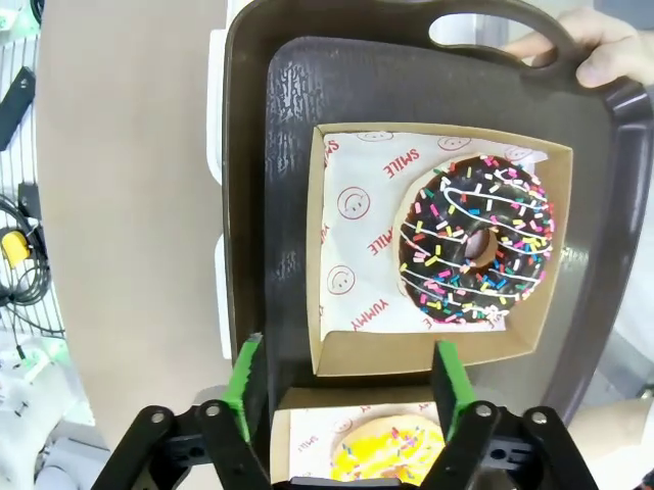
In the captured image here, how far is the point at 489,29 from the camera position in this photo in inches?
13.61

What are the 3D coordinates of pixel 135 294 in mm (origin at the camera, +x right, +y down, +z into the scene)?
(-253, 54, 439)

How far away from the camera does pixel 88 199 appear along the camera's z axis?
39.1 cm

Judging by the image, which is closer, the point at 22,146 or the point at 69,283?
the point at 69,283

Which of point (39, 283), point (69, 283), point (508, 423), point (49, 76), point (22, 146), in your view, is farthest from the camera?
point (39, 283)

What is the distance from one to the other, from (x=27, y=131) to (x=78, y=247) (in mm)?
295

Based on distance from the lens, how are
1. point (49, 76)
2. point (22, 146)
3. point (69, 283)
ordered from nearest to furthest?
point (49, 76), point (69, 283), point (22, 146)

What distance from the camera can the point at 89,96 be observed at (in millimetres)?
350

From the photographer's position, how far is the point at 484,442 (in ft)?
0.268

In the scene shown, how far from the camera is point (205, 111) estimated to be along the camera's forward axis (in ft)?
1.232

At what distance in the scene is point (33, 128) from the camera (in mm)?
469

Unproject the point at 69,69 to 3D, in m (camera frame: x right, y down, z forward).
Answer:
(-0.317, -0.226, 0.334)

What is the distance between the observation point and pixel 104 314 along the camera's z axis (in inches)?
17.50

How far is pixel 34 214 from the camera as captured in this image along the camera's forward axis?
1.655 ft

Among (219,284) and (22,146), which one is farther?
(22,146)

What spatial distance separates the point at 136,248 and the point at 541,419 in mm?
452

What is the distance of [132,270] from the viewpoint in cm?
42.8

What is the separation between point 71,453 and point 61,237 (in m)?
2.098

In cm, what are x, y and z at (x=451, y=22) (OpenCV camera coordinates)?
(14.1, -26.5, 35.1)

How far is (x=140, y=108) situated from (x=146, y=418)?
38.4 centimetres

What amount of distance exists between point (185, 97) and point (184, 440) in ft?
1.244

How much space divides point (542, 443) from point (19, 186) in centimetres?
74.9

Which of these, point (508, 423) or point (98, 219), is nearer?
point (508, 423)
